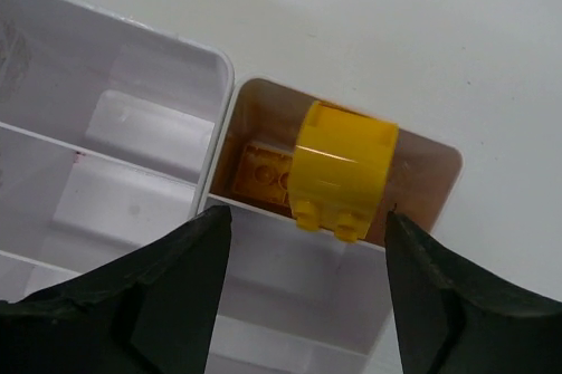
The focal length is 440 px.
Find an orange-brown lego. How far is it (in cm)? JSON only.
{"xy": [258, 173], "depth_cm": 27.2}
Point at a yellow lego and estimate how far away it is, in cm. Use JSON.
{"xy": [345, 169], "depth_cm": 15.1}
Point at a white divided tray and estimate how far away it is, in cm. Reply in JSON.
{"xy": [134, 128], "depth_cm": 27.6}
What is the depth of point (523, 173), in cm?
33.0
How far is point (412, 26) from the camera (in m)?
0.322
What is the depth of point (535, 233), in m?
0.328
